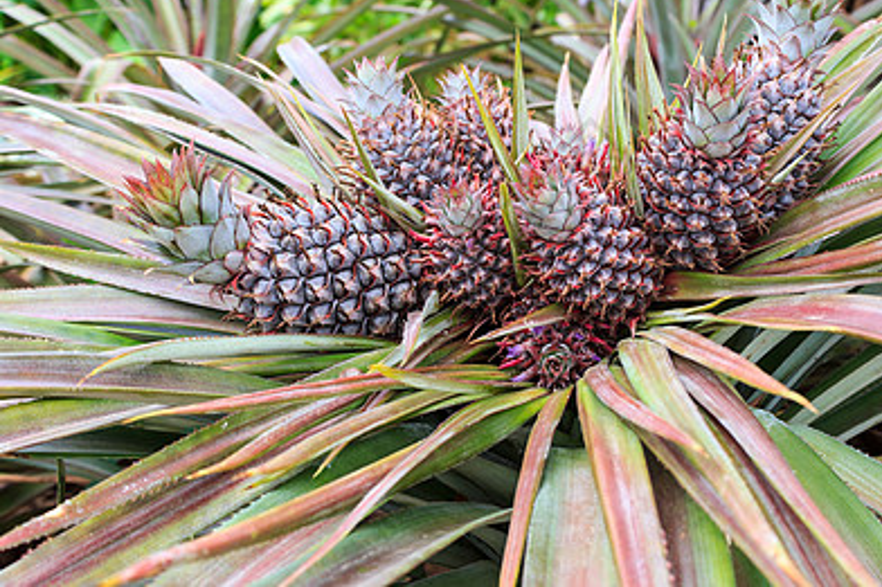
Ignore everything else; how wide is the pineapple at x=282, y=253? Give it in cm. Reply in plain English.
To grasp the pineapple at x=282, y=253, the gripper must open about 9.0 cm.
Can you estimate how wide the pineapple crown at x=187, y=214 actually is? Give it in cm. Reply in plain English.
Width-wise, the pineapple crown at x=187, y=214 comes in at 9.1 cm.
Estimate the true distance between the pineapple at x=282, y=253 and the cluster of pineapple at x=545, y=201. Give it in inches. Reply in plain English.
The segment joining the pineapple at x=282, y=253 and the cluster of pineapple at x=545, y=201 has a length of 7.0 in.
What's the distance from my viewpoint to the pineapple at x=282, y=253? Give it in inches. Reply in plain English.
Along the camera's viewing axis, the pineapple at x=282, y=253 is 25.0 in out.
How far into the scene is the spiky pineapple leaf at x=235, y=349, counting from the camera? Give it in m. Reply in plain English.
Seen from the camera, the spiky pineapple leaf at x=235, y=349 lies at a depth of 0.620 m.
